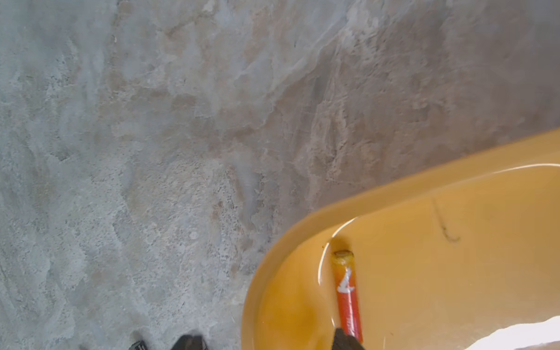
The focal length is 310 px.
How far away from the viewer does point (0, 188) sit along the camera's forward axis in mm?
229

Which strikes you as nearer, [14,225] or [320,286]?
[320,286]

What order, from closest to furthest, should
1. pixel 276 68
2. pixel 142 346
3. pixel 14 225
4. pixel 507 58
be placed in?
pixel 507 58 < pixel 276 68 < pixel 142 346 < pixel 14 225

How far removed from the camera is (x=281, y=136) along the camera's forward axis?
159 mm

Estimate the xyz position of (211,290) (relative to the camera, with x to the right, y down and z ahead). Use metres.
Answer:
(-0.041, 0.063, 0.186)

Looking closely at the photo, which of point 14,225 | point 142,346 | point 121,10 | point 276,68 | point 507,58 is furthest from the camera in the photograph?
point 14,225

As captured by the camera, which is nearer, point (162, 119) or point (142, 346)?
point (162, 119)

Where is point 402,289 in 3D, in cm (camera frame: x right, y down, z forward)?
(5.6, 4.9, 14.8)

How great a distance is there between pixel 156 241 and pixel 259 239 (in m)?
0.068

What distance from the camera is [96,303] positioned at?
217 millimetres

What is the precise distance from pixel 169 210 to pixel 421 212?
0.449 feet

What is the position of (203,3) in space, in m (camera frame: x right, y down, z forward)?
(-0.040, -0.083, 0.158)

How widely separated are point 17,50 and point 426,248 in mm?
273

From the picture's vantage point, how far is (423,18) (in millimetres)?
131

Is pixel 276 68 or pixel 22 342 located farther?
pixel 22 342

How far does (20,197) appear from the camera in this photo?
22.4 centimetres

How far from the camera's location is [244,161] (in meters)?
0.167

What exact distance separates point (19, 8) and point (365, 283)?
0.862 feet

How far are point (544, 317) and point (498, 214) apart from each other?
0.045 meters

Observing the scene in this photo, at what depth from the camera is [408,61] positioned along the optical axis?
13.6 cm

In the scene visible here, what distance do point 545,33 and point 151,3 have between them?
18.2cm

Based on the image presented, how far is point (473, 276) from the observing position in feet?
0.452

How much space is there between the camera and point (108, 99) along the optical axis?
0.612 ft
